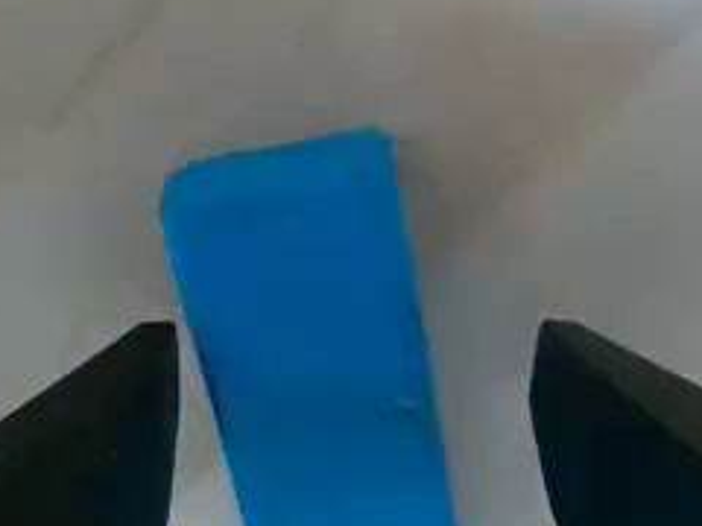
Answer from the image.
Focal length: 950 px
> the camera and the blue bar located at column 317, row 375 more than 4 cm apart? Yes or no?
Yes.
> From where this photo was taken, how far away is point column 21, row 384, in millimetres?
Approximately 115 mm.
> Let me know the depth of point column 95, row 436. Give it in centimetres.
Approximately 7.6 cm.
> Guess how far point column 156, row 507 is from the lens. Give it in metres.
Approximately 0.095 m.
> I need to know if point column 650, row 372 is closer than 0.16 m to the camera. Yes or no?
Yes.
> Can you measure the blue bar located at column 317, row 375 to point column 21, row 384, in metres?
Approximately 0.039 m.
